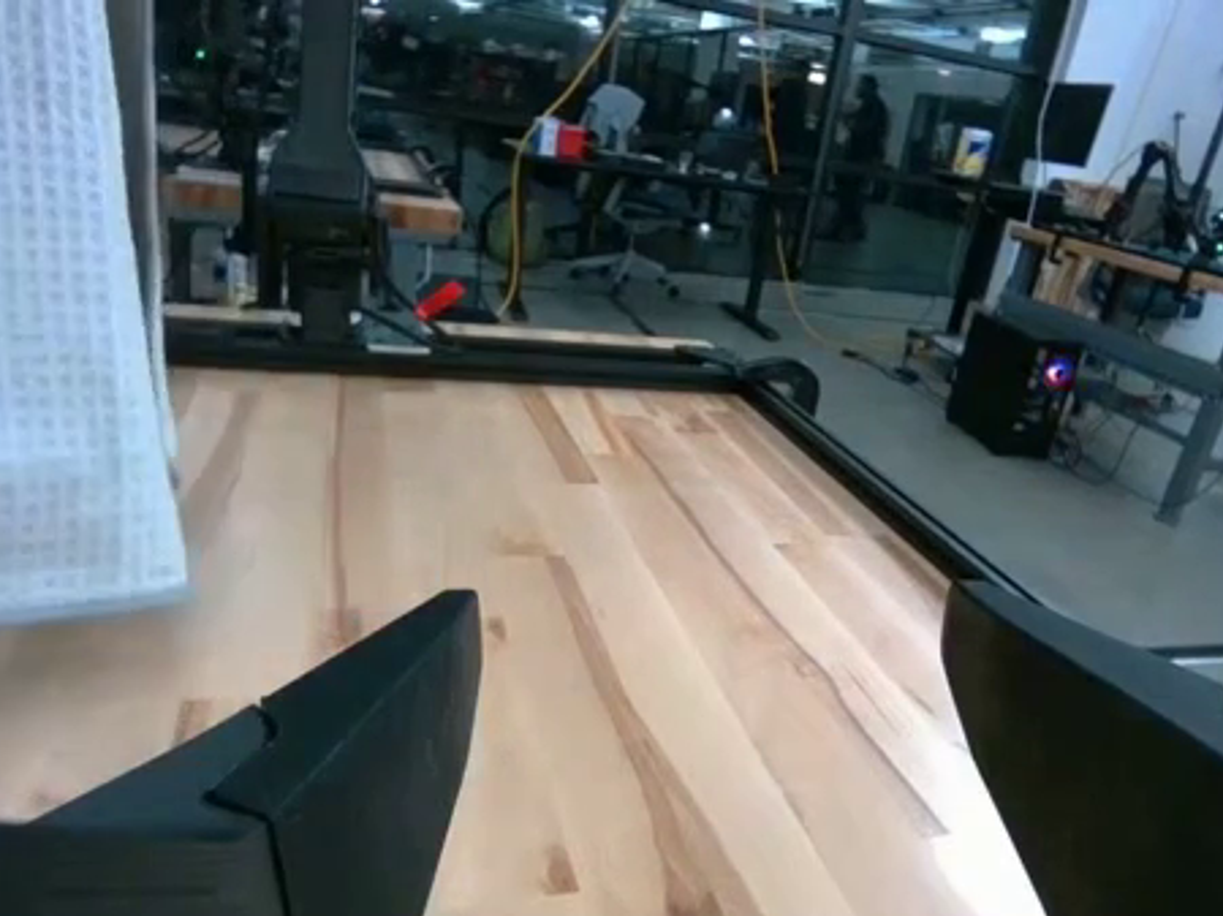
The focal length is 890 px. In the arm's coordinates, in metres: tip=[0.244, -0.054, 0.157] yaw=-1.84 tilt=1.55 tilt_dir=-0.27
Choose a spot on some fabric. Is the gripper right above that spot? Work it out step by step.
Fabric: pixel (4, 498)
Where the gripper would land: below the picture
Error right in the picture ≈ -0.221 m
Error up in the picture ≈ 0.182 m
Picture right, in the arm's axes = (cos(yaw), sin(yaw)) = (cos(-1.84), sin(-1.84)) = (-0.266, -0.964)
Picture up, in the arm's axes = (-sin(yaw), cos(yaw)) = (0.964, -0.266)
Move = error right × picture right + error up × picture up = -0.221 × (-0.266, -0.964) + 0.182 × (0.964, -0.266) = (0.234, 0.165) m
Target = tip + move = (0.244, -0.054) + (0.234, 0.165) = (0.478, 0.111) m
Distance to move = √(0.234² + 0.165²) = 0.286 m
Lined up (within 0.02 m)? 0.286 ≥ 0.02, so no
